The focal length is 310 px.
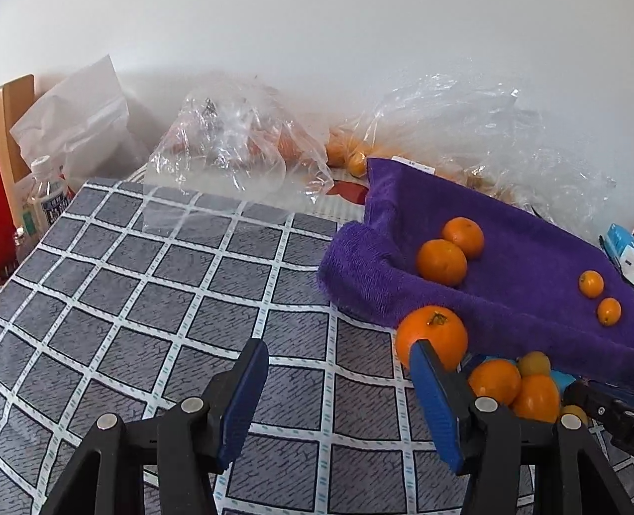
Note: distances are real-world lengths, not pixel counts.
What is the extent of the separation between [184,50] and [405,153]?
1.287 ft

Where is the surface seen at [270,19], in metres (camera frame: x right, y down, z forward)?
(-0.076, -0.354, 0.350)

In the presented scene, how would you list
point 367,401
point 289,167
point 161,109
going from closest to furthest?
point 367,401 < point 289,167 < point 161,109

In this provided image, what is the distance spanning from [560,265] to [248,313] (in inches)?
14.00

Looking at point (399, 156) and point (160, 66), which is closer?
point (399, 156)

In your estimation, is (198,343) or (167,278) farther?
(167,278)

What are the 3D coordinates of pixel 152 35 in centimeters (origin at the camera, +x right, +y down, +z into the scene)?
(-29.1, -38.1, 36.4)

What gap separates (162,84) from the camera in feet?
1.368

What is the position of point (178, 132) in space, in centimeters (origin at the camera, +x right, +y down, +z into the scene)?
(-13.7, -12.2, 26.0)

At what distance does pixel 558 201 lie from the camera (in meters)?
0.367

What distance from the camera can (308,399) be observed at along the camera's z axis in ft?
0.452

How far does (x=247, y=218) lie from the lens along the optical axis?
9.56 inches

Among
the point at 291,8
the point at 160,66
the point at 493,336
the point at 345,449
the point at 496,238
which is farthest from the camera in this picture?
the point at 160,66

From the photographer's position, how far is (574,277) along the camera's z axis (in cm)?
27.3

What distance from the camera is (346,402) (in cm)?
14.1

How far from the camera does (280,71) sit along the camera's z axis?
39.7 centimetres

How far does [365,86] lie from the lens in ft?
1.301

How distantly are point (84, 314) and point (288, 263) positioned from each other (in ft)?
0.479

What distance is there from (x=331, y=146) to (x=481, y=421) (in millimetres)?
372

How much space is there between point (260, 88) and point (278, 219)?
18.1cm

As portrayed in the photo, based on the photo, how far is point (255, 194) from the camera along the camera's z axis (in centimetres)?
26.0

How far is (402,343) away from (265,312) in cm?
8.1

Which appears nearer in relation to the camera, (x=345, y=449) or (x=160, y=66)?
(x=345, y=449)
